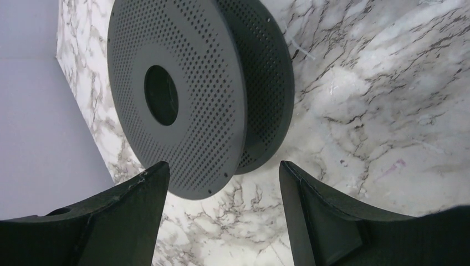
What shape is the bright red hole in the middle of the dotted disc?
The hole is dark, not bright red; it's round.

fingers to the spool near [178, 94] how far
Distance is 8.0 centimeters.

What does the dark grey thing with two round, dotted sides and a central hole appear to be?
It appears to be an empty spool or reel.

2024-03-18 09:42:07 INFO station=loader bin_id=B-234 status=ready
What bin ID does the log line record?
The log line records the bin ID B-234.

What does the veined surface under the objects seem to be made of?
It seems to be made of marble, or something patterned to look like it.

